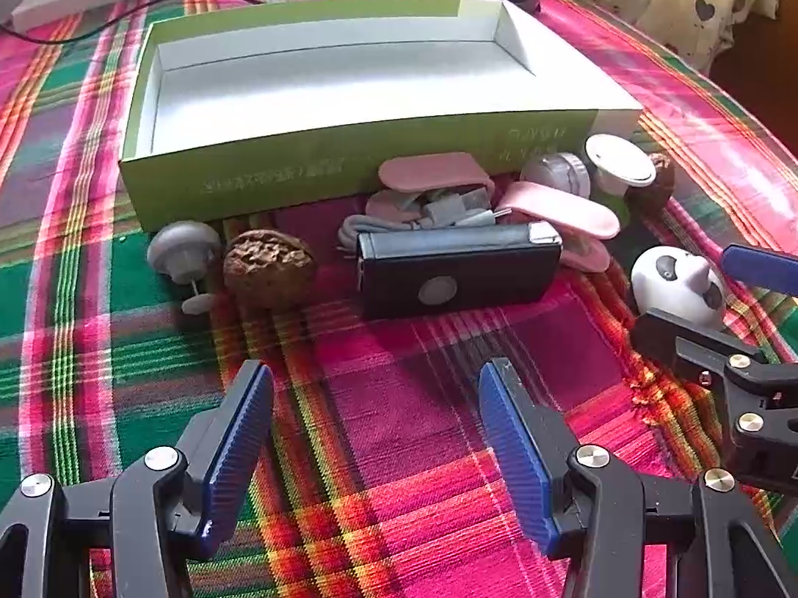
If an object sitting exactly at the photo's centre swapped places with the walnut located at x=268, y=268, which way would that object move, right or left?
left

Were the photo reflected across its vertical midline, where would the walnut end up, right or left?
right

